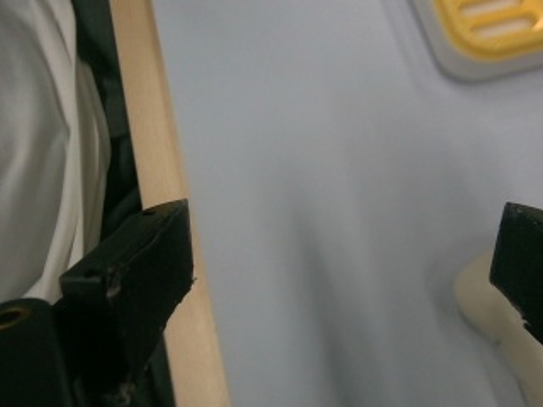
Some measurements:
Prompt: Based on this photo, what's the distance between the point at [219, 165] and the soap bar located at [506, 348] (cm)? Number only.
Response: 17

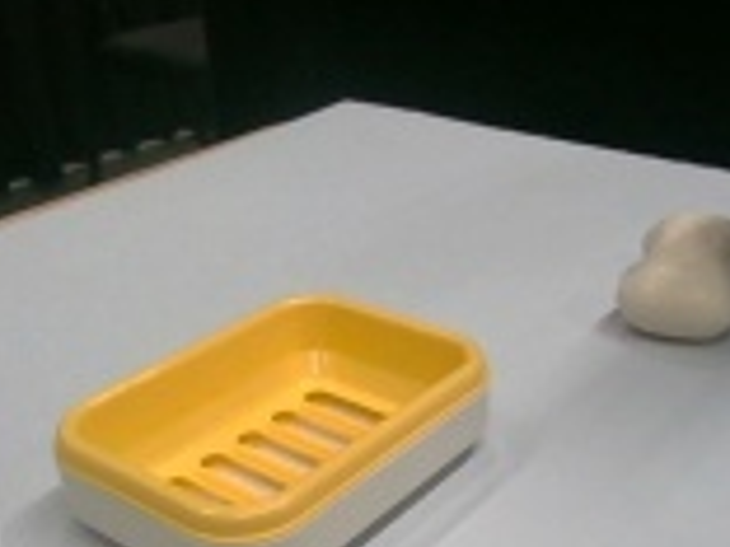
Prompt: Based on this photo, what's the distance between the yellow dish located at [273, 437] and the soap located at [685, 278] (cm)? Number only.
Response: 18

